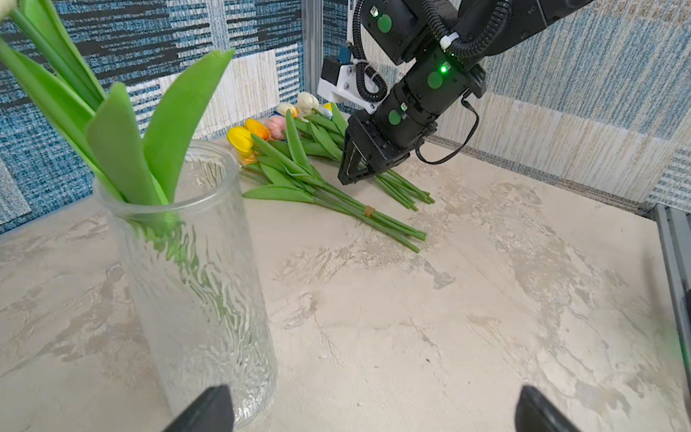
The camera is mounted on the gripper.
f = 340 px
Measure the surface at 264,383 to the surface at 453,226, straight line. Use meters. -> 0.317 m
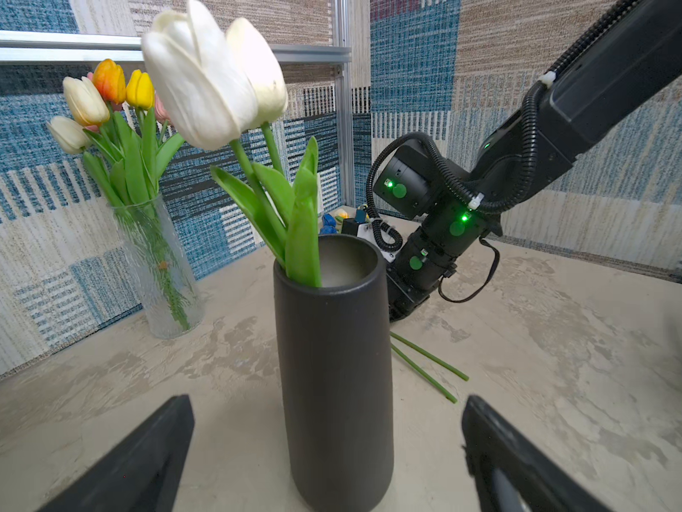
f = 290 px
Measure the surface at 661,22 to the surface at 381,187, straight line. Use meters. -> 0.224 m
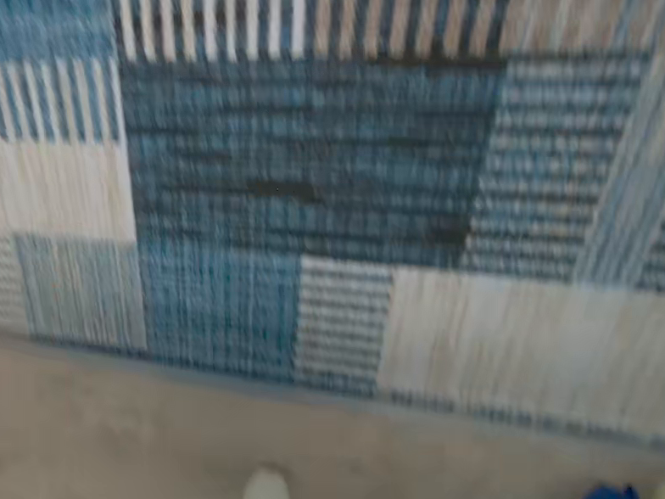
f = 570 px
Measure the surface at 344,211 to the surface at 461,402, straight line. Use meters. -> 0.187 m
